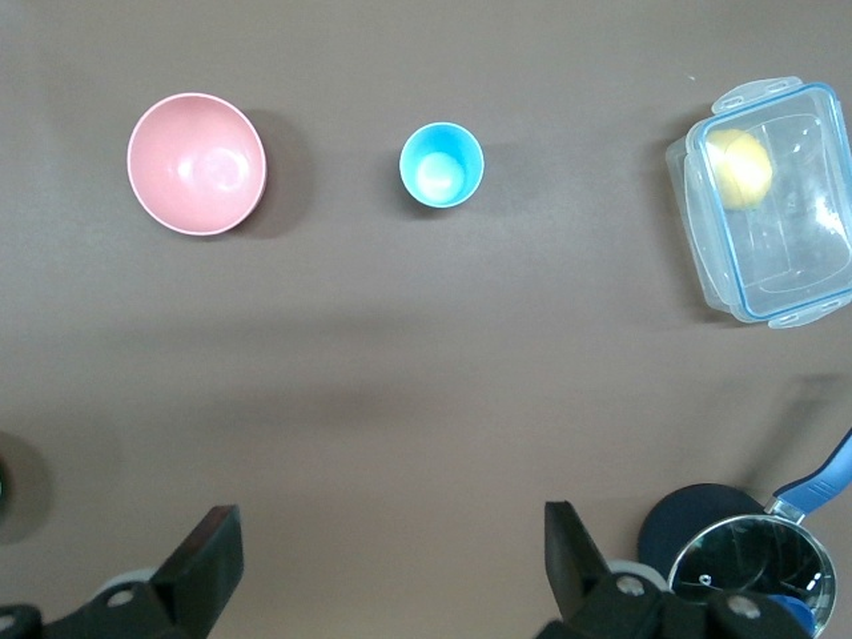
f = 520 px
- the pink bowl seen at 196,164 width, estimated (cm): 13.6
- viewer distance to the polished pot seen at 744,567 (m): 0.559
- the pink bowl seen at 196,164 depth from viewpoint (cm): 53.6
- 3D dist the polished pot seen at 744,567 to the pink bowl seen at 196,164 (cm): 73.3
